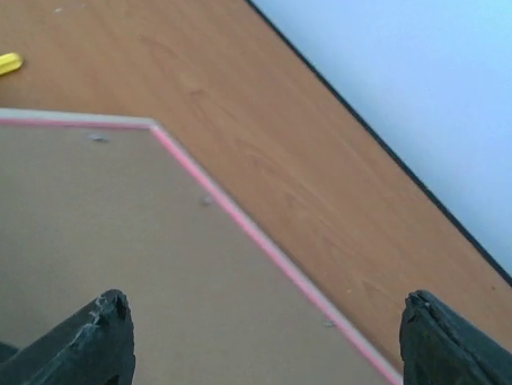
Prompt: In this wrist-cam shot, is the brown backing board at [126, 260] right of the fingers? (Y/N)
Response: N

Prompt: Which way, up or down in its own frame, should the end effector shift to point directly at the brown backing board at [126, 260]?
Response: down

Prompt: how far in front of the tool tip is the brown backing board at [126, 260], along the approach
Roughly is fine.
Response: 231 mm

